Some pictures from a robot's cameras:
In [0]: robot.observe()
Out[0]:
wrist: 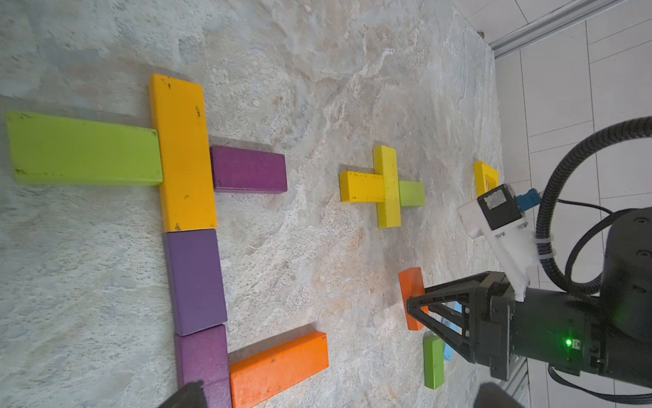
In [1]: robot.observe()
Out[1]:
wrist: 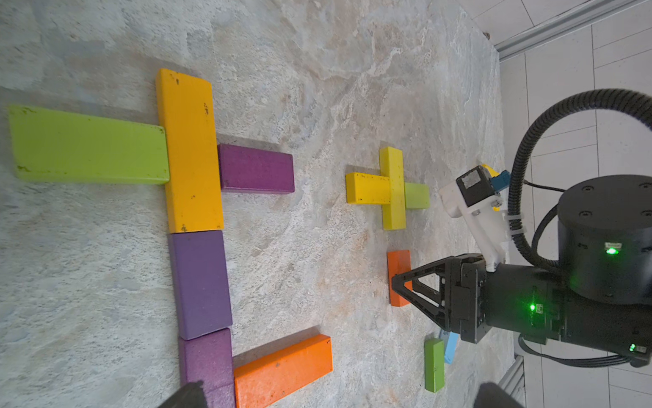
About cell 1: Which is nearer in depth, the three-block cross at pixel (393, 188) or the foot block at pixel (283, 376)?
The foot block

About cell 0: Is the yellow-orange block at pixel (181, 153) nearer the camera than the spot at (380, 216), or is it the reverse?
The yellow-orange block at pixel (181, 153)

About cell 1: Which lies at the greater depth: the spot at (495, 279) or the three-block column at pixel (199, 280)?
The spot at (495, 279)

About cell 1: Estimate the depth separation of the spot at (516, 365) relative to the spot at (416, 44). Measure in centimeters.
22.3 cm

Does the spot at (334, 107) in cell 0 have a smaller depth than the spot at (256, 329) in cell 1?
No

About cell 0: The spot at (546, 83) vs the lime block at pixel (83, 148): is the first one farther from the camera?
Yes

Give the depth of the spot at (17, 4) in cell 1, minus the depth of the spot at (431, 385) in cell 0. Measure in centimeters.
-19.8 cm

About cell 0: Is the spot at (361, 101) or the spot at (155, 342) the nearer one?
The spot at (155, 342)

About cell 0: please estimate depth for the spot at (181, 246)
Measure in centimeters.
17.6 cm

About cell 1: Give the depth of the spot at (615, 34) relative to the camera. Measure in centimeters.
59.3 cm

